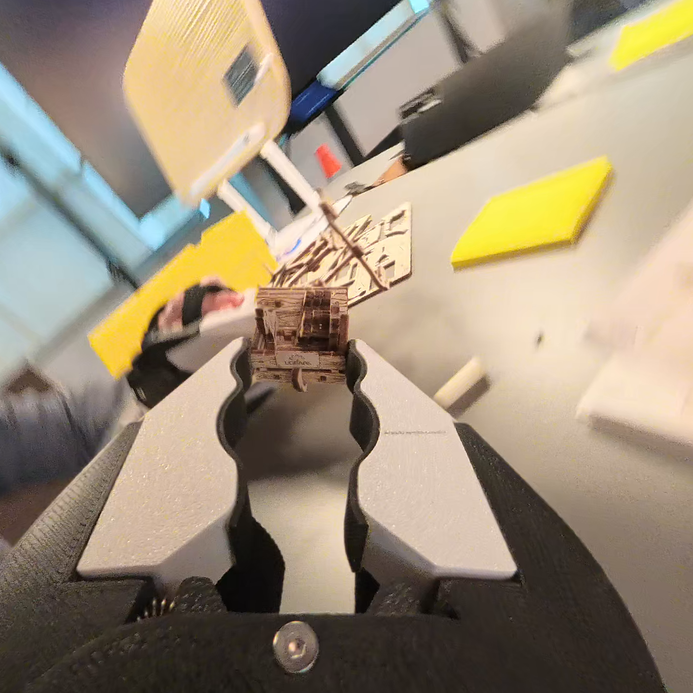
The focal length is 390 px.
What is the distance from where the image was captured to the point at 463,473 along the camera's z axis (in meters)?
0.08

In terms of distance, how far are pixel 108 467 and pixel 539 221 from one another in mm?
281

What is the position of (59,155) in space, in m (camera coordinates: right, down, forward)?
(-1.853, -1.210, 2.383)

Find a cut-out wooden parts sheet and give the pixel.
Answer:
(368,246)

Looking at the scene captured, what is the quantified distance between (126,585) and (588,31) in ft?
13.91

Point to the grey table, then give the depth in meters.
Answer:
(588, 491), 0.139 meters

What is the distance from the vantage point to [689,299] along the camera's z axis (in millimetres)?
133

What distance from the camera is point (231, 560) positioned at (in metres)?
0.07

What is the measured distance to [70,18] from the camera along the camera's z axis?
1224 mm

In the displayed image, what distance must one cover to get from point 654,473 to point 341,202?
0.64m

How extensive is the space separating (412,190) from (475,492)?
482 millimetres

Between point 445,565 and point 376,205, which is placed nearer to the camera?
point 445,565

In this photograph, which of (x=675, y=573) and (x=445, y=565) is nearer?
(x=445, y=565)

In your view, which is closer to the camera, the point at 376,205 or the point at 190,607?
the point at 190,607

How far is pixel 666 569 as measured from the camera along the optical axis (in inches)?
4.45

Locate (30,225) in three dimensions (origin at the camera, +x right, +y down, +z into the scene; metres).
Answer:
(-2.011, -0.759, 2.292)

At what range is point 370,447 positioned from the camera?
8.9 cm

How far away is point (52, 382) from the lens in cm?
229.4

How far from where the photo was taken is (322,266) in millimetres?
455
